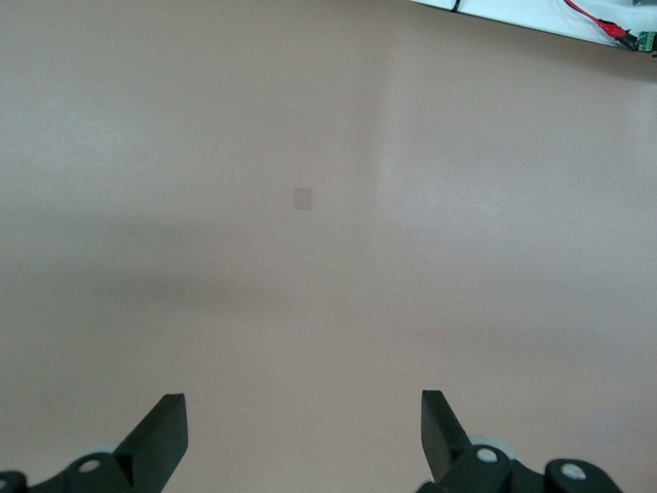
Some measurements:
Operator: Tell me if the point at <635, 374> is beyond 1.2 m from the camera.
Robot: nope
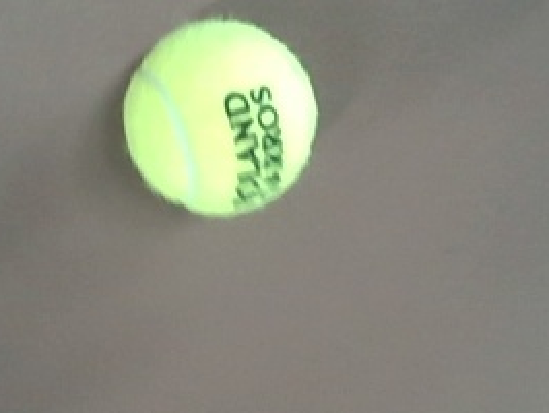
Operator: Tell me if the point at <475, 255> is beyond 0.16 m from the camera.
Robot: yep
